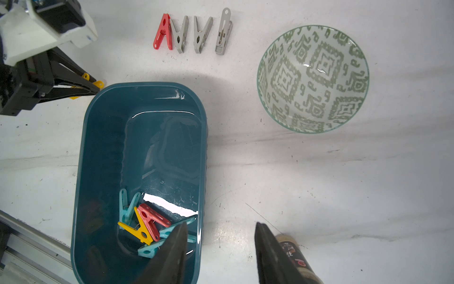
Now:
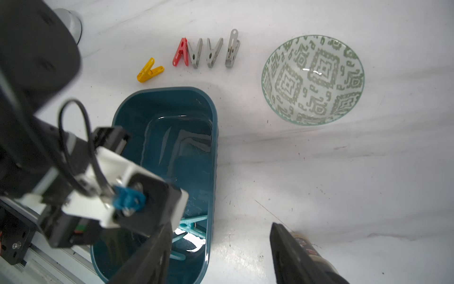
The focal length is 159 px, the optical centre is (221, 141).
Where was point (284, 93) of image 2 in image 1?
[280, 90]
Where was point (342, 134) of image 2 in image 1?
[337, 137]
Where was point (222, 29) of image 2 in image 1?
[211, 5]
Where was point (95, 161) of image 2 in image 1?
moved
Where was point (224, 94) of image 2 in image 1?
[214, 87]
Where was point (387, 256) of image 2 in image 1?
[367, 255]
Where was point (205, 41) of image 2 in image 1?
[192, 20]
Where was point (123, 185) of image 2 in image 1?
moved
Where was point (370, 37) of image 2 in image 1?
[376, 27]
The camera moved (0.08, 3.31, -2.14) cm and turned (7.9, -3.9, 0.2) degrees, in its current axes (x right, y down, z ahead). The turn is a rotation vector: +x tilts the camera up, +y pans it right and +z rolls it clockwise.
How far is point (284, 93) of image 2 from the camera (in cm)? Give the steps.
Same point in image 1: (280, 90)
Lens distortion: small
Corrected for the turn = (280, 90) rotated by (-7.9, 3.9, -0.2) degrees = (290, 112)
Shift in y = 112 - 93 = 19 px
Pixels from centre = 112 - 141 = -29 px
Depth = (focal length · move down - pixels from centre · move ahead) / shift = (159 · 3.31 - (-29) · (-2.14)) / 19 = (526.29 - 62.06) / 19 = 464.23 / 19 = 24.4 cm
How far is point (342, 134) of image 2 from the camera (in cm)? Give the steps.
Same point in image 1: (337, 137)
Lens distortion: small
Corrected for the turn = (337, 137) rotated by (-7.9, 3.9, -0.2) degrees = (355, 159)
Shift in y = 159 - 134 = 25 px
Pixels from centre = 159 - 141 = 18 px
Depth = (focal length · move down - pixels from centre · move ahead) / shift = (159 · 3.31 - 18 · (-2.14)) / 25 = (526.29 - (-38.52)) / 25 = 564.81 / 25 = 22.6 cm
